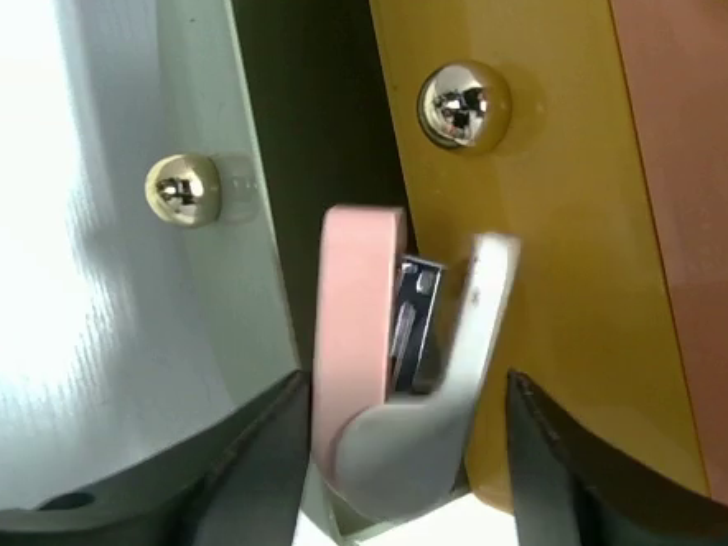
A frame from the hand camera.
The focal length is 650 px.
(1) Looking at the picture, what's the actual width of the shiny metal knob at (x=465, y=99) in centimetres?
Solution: Best guess: 2.2 cm.
